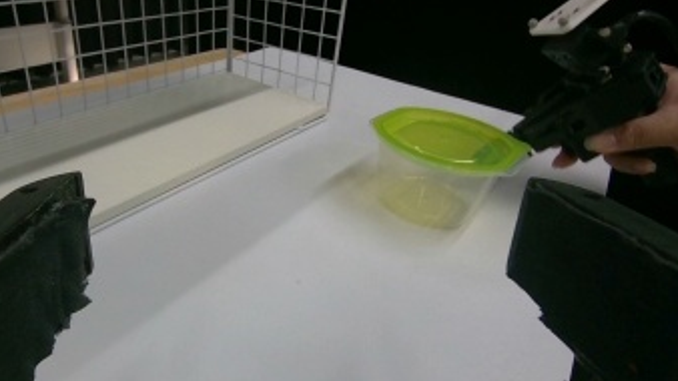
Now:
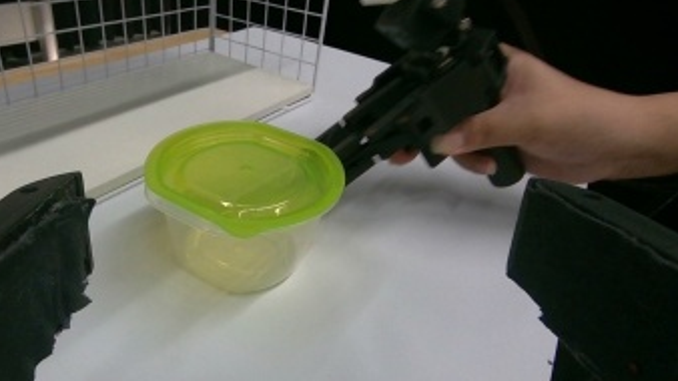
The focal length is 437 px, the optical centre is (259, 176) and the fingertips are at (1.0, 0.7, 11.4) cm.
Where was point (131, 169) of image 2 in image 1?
[152, 186]
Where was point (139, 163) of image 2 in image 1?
[160, 181]
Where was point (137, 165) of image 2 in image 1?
[159, 183]
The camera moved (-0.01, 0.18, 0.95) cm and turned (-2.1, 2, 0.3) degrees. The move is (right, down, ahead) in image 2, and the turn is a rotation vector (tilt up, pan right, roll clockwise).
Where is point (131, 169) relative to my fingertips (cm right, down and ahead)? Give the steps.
Same point in image 1: (152, 186)
Lens distortion: small
Without the rotation = (152, 186) rotated by (2.1, -2, -0.3) degrees = (136, 171)
Shift in x = 136 - 131 = 5 px, too small to triangulate
Depth by eye ≈ 31.0 cm
Right of the camera = (x - centre x) × depth / focal length = (131 - 259) × 31.0 / 437 = -9.1 cm
Down from the camera = (y - centre y) × depth / focal length = (169 - 176) × 31.0 / 437 = -0.5 cm
Offset = (right, down, depth) - fingertips = (-9.1, -0.5, 31.0) - (1.0, 0.7, 11.4) = (-10.1, -1.2, 19.6) cm
Between the fingers? no
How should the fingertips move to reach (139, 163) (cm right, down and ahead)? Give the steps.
Same point in image 1: (160, 181)
Lens distortion: small
Without the rotation = (160, 181) rotated by (2.1, -2, -0.3) degrees = (144, 166)
Shift in x = 144 - 139 = 5 px, too small to triangulate
Depth by eye ≈ 31.8 cm
Right of the camera = (x - centre x) × depth / focal length = (139 - 259) × 31.8 / 437 = -8.7 cm
Down from the camera = (y - centre y) × depth / focal length = (163 - 176) × 31.8 / 437 = -0.9 cm
Offset = (right, down, depth) - fingertips = (-8.7, -0.9, 31.8) - (1.0, 0.7, 11.4) = (-9.7, -1.6, 20.4) cm
Between the fingers? no
